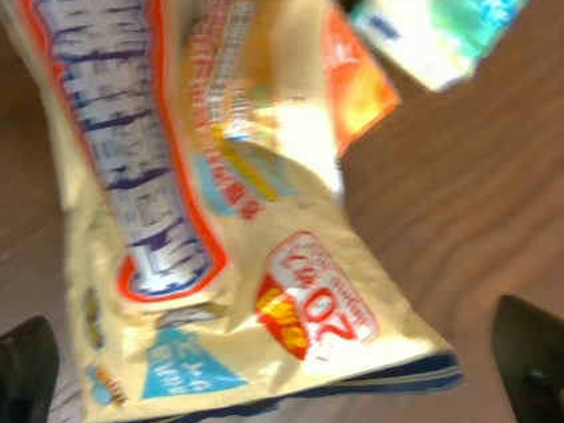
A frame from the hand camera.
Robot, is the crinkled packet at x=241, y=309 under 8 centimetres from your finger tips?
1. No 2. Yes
2
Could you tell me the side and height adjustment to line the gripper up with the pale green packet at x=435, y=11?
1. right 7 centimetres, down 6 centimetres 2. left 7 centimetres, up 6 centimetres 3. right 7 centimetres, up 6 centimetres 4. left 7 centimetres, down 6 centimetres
3
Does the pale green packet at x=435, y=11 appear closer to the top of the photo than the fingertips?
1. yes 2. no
1
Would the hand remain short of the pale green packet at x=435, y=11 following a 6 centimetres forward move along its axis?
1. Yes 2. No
1
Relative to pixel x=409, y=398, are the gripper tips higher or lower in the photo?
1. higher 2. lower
1
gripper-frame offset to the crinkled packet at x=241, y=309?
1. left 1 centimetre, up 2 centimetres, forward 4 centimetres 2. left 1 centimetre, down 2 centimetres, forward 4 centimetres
2
